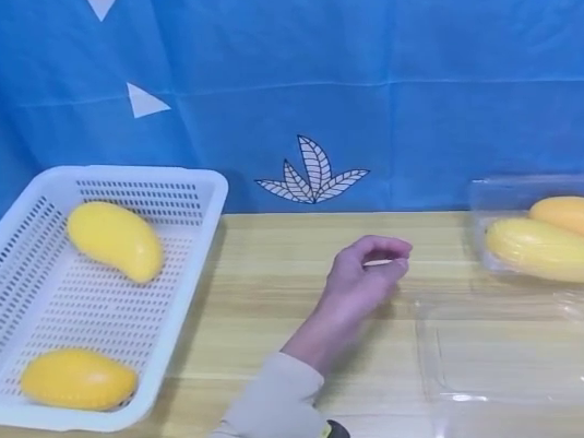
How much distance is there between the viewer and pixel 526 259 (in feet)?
1.91

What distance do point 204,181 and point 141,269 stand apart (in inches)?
5.88

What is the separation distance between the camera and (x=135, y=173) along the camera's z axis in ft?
2.26

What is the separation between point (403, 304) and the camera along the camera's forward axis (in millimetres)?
614

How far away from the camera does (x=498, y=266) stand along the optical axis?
585mm

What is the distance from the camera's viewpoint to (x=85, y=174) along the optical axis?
2.294 ft

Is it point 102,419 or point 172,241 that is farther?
point 172,241

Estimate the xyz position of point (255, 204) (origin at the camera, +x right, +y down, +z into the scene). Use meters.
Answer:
(-0.051, -0.023, 0.725)

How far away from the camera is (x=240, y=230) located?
0.73 m

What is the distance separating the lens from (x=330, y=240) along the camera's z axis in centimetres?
71.7

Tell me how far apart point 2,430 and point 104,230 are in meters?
0.27

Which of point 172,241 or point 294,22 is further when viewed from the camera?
point 172,241

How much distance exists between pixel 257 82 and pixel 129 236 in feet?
0.91

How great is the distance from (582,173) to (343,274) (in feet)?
1.19

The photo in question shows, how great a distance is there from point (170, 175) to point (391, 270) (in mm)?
333

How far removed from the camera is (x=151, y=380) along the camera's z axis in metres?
0.48

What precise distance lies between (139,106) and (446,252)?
1.425 feet

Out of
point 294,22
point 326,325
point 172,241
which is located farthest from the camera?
point 172,241

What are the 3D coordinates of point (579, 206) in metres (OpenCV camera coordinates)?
(0.351, -0.017, 0.622)

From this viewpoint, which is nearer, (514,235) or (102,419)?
(102,419)

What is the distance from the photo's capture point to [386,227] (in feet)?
2.36

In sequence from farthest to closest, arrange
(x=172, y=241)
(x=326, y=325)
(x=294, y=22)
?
(x=172, y=241) > (x=294, y=22) > (x=326, y=325)

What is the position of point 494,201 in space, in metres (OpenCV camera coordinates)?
(0.271, -0.027, 0.683)
